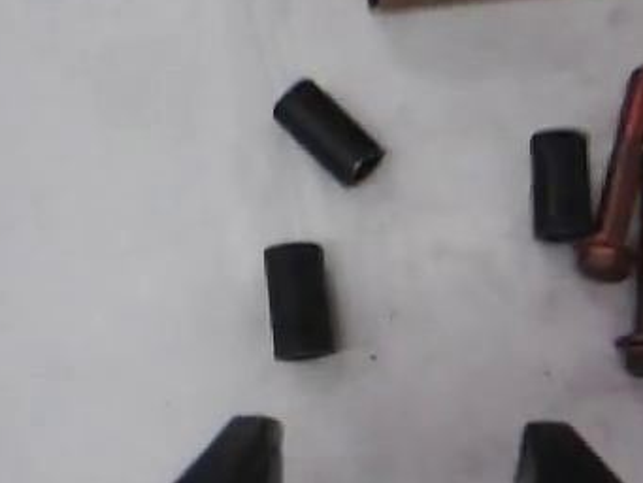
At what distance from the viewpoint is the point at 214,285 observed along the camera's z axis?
0.28 meters

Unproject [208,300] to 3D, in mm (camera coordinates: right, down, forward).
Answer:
(-34, 18, 284)

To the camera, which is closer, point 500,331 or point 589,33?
point 500,331

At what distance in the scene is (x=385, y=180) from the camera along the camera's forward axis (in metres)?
0.29

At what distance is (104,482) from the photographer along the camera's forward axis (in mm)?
271

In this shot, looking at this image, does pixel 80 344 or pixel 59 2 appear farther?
pixel 59 2

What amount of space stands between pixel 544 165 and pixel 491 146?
0.074 ft

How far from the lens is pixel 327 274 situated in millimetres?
284

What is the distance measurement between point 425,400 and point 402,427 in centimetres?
1.0

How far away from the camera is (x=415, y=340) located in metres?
0.28

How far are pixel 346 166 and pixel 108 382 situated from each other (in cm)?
9.4

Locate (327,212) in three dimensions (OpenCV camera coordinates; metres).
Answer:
(0.002, -0.009, 0.290)

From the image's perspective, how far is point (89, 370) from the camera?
11.02 inches

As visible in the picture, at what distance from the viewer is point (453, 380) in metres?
0.27

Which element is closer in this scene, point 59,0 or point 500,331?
point 500,331

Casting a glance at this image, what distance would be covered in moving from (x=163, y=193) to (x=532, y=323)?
12.1cm

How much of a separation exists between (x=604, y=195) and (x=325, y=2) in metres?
0.11

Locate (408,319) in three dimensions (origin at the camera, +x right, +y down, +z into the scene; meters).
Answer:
(0.026, 0.024, 0.279)

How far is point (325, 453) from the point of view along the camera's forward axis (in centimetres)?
27.0

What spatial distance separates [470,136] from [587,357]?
7.8 centimetres

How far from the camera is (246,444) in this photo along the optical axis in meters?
0.11
